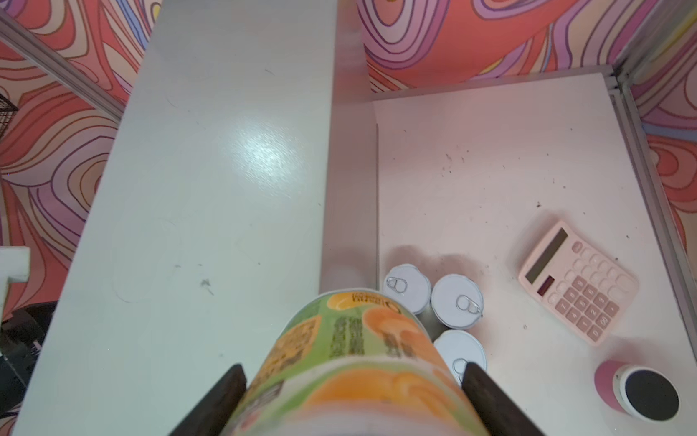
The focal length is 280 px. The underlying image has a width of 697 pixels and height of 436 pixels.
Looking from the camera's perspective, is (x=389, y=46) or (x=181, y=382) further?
(x=389, y=46)

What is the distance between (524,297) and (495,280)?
0.047 m

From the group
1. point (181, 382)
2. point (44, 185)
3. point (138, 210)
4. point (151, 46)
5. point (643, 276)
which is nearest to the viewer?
point (181, 382)

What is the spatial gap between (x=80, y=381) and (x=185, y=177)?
0.491 ft

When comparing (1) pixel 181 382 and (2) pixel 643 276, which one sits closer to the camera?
(1) pixel 181 382

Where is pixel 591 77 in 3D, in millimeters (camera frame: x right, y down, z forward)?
(483, -261, 560)

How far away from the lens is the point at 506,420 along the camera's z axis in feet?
0.223

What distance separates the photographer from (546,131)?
0.543 metres

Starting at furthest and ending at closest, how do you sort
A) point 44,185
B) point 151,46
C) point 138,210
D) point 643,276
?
point 44,185 > point 643,276 > point 151,46 > point 138,210

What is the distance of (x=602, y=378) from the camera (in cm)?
39.1

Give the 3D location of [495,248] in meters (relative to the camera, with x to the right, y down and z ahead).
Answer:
(0.259, 0.051, 0.493)

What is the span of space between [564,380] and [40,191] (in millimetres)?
1059

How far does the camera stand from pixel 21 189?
0.591m

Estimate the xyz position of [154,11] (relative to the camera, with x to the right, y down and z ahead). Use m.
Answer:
(-0.373, -0.374, 0.543)

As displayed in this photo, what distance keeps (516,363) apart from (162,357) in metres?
0.471

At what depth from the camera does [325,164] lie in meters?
0.204

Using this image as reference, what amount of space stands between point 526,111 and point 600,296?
0.343 metres

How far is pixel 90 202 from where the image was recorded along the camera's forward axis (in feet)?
2.354

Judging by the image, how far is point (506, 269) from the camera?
47.8cm

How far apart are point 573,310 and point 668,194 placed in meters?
0.296

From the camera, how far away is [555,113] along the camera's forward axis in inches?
21.67

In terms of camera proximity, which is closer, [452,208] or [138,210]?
[138,210]

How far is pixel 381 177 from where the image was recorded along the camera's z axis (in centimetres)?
58.4
